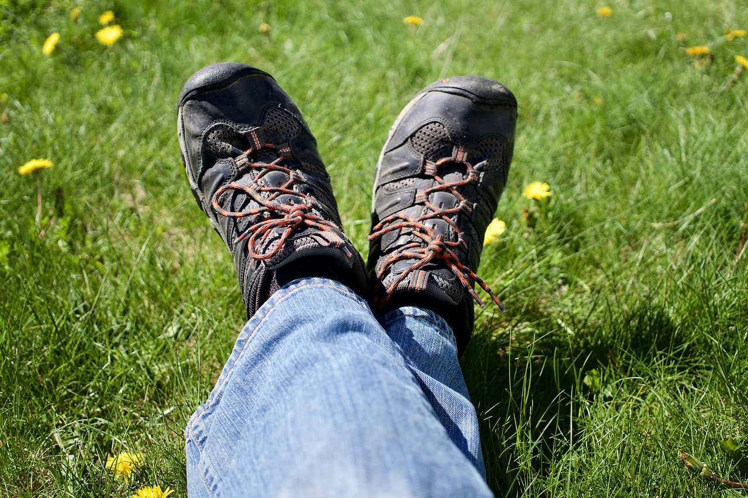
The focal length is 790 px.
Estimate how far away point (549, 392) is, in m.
0.66
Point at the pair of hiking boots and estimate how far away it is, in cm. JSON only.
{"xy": [301, 200], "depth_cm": 68.9}
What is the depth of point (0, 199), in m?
0.84
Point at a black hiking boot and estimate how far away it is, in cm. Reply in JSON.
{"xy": [440, 197], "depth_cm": 73.6}
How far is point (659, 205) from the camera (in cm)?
82.3
